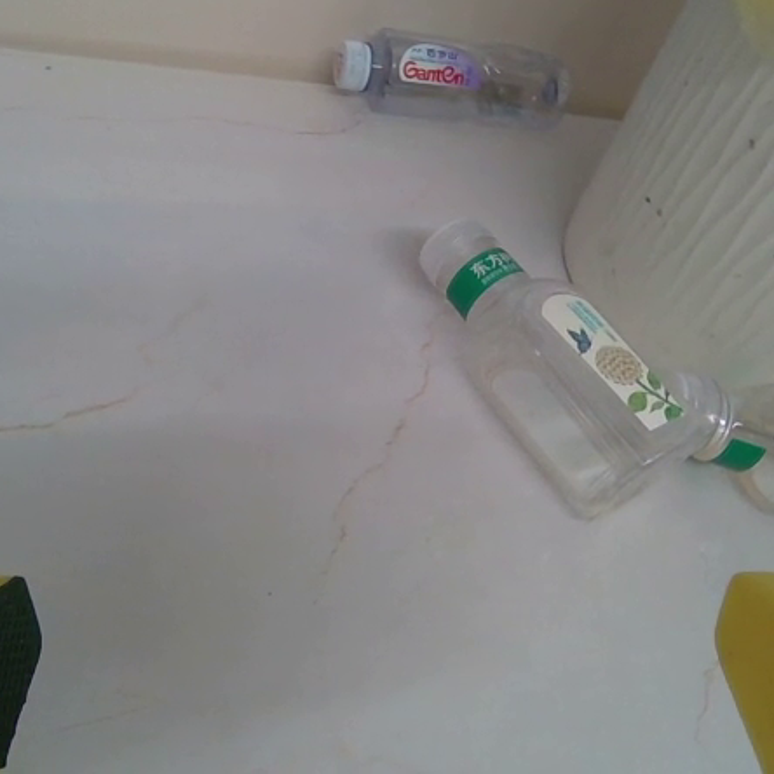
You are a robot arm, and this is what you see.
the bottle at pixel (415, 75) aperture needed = 54 mm.
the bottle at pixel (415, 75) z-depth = 475 mm.
